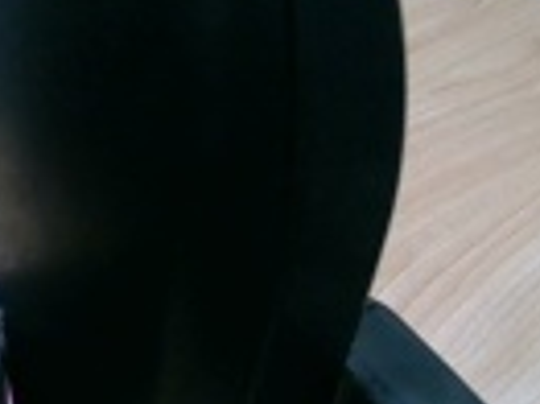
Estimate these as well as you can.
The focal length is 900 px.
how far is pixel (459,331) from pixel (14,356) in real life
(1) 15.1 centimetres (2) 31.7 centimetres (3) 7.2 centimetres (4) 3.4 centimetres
2
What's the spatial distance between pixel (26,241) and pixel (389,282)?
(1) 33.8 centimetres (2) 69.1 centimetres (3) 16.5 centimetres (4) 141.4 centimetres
1
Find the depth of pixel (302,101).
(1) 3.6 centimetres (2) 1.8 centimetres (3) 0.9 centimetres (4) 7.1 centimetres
4
